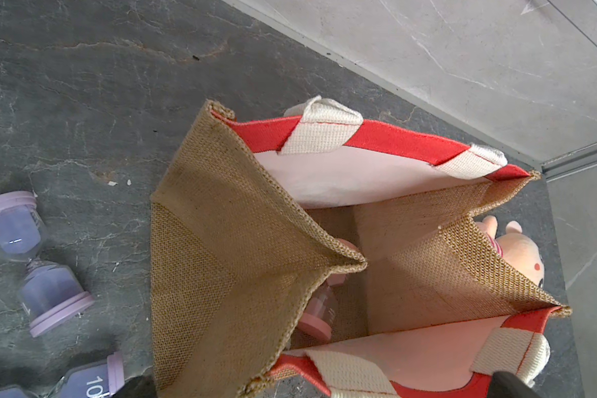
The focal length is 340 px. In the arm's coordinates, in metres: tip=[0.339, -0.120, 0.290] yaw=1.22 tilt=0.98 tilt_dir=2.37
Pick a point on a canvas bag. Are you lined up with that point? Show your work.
Canvas bag: at (267, 188)
Spot straight below the gripper: (170, 369)
Error right in the picture ≈ 0.002 m
Error up in the picture ≈ 0.083 m
Picture right, in the arm's axes = (cos(yaw), sin(yaw)) = (cos(1.22), sin(1.22)) = (0.344, 0.939)
Picture up, in the arm's axes = (-sin(yaw), cos(yaw)) = (-0.939, 0.344)
Move = error right · picture right + error up · picture up = 0.002 · (0.344, 0.939) + 0.083 · (-0.939, 0.344) = (-0.077, 0.030) m
New position = tip + move = (0.339, -0.120) + (-0.077, 0.030) = (0.262, -0.090) m
Length of the move = √((-0.077)² + 0.030²) = 0.083 m
Lined up (within 0.02 m)? 0.083 ≥ 0.02, so no
